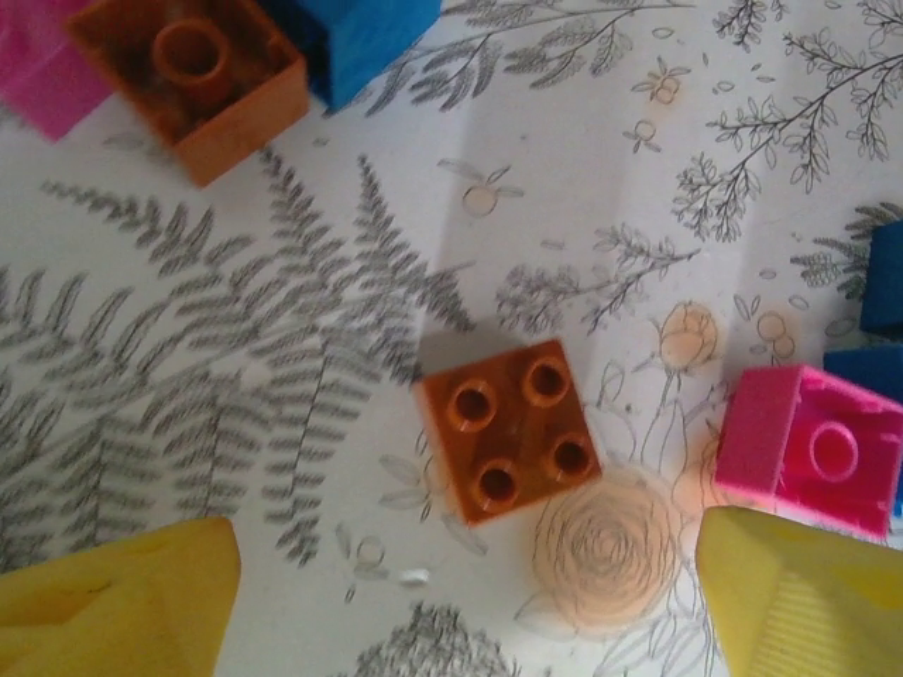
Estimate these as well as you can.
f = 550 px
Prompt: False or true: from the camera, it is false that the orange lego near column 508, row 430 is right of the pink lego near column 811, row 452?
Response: true

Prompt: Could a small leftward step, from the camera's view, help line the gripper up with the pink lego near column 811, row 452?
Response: no

